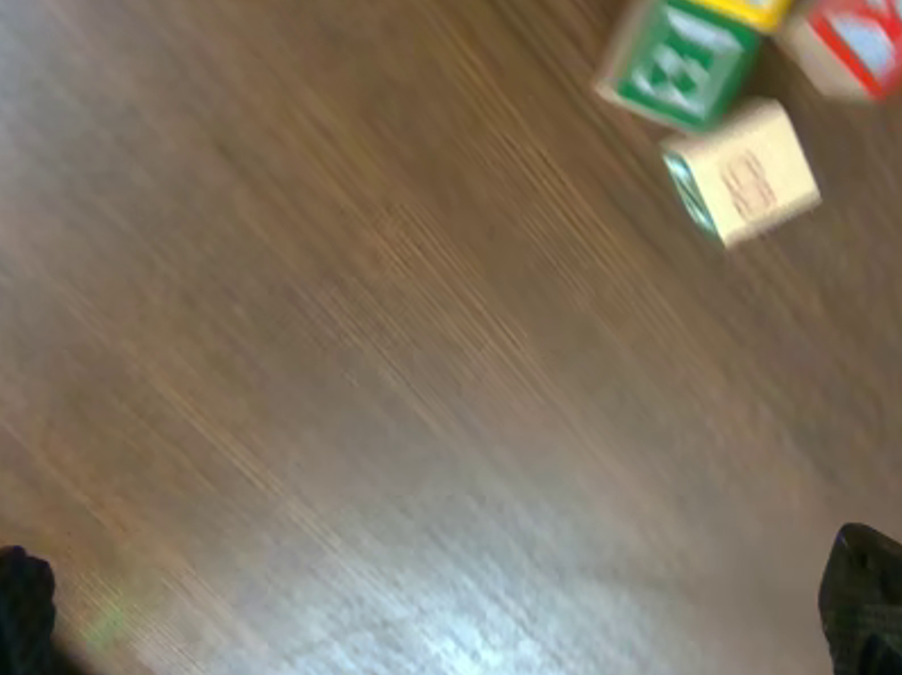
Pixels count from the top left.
[request] tcp to the red-lettered cube located at (880, 12) along the approach axis, how far
1) 5.7 in
2) 11.3 in
3) 22.7 in
4) 2.8 in
[reply] 1)
[request] sideways move needed to align with the green block located at (682, 71)?
1) left by 3.0 in
2) right by 3.0 in
[reply] 2)
[request] how far is the hand from the pale wooden block located at (739, 167) at the finger tips
1) 14.1 in
2) 6.7 in
[reply] 2)
[request] How far is the green block located at (682, 71) beyond where the jaws currently end, along the gripper axis?
1) 2.8 in
2) 5.7 in
3) 1.3 in
[reply] 2)
[request] Teleop check: in the wrist view, should I jog up or down to line up with the green block located at (682, 71), and how far?
1) up by 1.8 in
2) down by 1.8 in
[reply] 1)
[request] Test item: indicate whether the red-lettered cube located at (880, 12) is located left or right of the gripper.
1) left
2) right
[reply] 2)
[request] Is moving up or moving down in the wrist cam view what aims the gripper at the red-lettered cube located at (880, 12)?
1) down
2) up
[reply] 2)
